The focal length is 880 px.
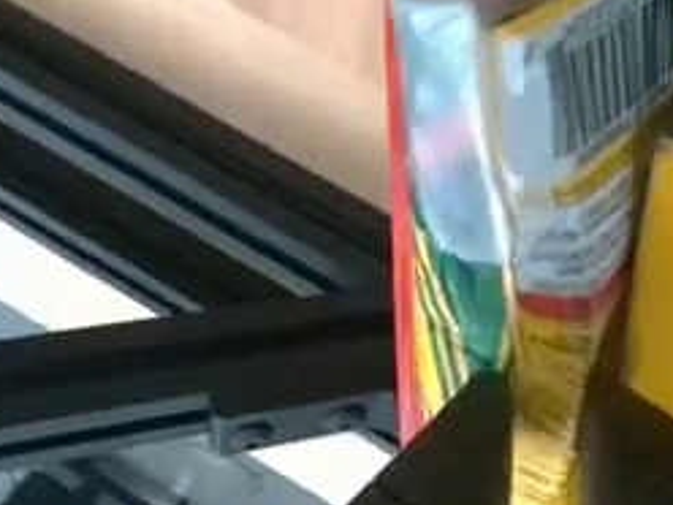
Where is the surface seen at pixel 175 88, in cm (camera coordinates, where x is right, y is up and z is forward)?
(-3.8, 4.0, 22.4)

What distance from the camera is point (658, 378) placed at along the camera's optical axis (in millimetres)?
102

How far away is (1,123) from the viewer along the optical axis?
0.250m

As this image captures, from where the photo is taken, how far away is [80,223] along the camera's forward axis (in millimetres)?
258

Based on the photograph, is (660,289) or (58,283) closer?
(660,289)

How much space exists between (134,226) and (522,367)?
168 millimetres

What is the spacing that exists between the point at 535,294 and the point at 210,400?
11.2cm

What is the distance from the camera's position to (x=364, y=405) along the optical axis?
19.4 cm

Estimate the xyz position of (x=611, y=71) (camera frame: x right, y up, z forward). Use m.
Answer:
(0.027, 0.018, 0.085)

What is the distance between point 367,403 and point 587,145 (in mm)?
118

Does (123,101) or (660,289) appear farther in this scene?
(123,101)

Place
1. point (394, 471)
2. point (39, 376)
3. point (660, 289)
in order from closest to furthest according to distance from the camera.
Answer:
point (394, 471), point (660, 289), point (39, 376)

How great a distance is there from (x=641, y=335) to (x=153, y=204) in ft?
0.507

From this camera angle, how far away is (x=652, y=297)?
9.8 centimetres

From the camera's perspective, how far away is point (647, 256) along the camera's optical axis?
0.096 meters

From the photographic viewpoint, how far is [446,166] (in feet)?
0.285

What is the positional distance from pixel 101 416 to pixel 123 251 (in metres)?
0.073

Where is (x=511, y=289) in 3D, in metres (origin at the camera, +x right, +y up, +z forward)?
(0.019, -0.004, 0.091)

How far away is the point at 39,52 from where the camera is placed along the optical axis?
234 mm

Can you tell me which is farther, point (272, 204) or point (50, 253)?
point (50, 253)

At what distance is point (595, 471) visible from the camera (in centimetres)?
8.9

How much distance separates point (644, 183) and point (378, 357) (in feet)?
0.355

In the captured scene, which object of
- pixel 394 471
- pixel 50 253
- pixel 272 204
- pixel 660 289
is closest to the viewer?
pixel 394 471
